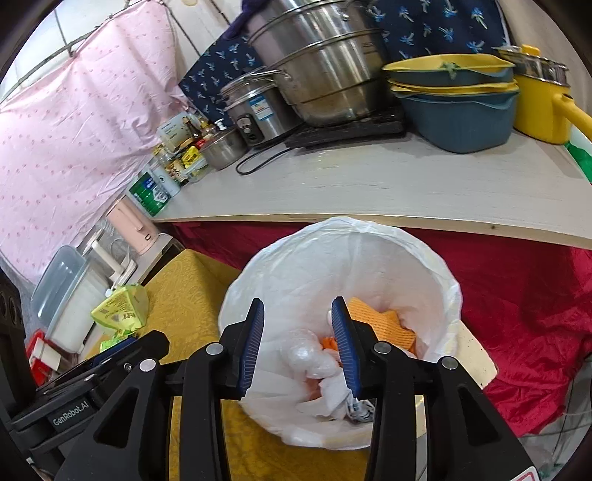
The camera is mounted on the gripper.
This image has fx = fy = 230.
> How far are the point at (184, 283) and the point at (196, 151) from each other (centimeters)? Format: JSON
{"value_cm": 80.2}
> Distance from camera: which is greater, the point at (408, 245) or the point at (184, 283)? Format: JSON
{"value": "point at (184, 283)"}
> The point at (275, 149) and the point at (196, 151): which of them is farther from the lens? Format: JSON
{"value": "point at (196, 151)"}
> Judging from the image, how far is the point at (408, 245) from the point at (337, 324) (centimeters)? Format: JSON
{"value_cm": 16.2}
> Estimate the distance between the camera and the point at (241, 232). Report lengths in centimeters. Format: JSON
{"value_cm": 70.1}
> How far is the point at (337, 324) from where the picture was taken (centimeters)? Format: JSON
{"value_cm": 10.3}
